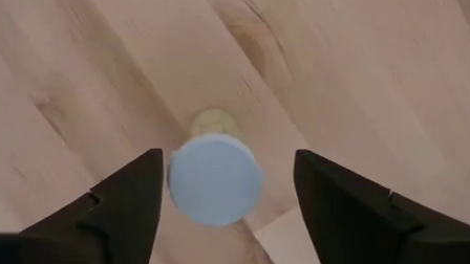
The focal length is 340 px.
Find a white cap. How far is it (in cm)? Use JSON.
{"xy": [214, 170], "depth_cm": 9.2}
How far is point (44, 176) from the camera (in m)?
0.160
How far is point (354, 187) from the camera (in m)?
0.077
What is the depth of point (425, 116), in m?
0.148
